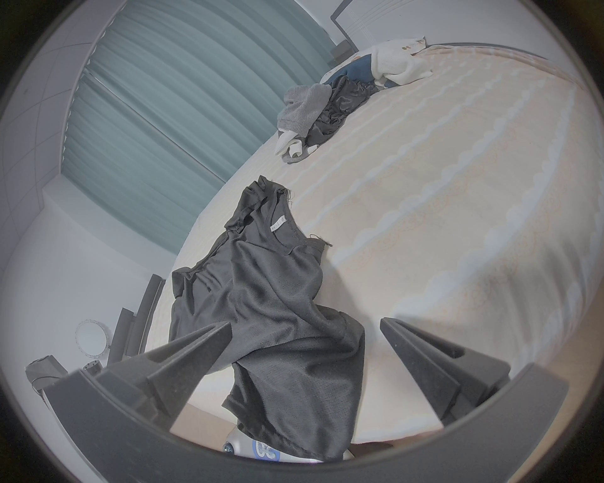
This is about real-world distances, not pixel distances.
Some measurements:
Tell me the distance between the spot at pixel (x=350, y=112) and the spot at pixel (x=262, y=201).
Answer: approx. 32.8 cm
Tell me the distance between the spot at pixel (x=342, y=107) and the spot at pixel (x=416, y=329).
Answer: approx. 47.7 cm
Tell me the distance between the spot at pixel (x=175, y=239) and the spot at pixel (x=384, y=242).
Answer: approx. 278.0 cm
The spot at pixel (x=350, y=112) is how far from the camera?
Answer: approx. 34.4 cm
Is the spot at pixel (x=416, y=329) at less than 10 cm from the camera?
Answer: yes
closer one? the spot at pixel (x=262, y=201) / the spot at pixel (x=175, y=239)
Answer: the spot at pixel (x=262, y=201)
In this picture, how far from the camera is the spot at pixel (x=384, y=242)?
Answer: approx. 12.9 cm
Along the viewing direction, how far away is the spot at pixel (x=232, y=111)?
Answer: approx. 114.0 cm
